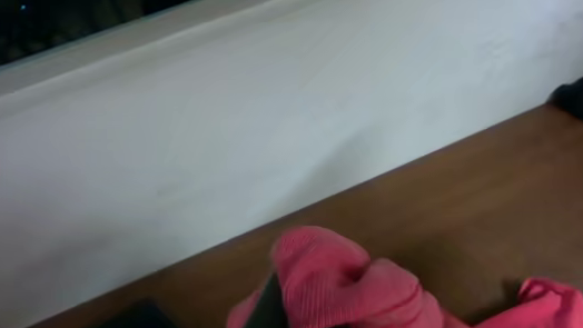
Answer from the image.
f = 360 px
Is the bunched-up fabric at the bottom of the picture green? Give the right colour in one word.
Pink
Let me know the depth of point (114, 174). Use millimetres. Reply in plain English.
It's about 479 millimeters away.
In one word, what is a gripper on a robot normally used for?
Grasping
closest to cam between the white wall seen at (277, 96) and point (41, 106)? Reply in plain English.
Point (41, 106) is closer.
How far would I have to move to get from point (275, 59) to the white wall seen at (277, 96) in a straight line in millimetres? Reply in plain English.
About 54 millimeters, straight-line.
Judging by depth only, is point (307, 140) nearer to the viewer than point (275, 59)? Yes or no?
no
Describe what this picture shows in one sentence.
A crumpled pinkish-red cloth lies in the foreground on a brown surface, with a plain white wall behind it and a dark area at the top left.
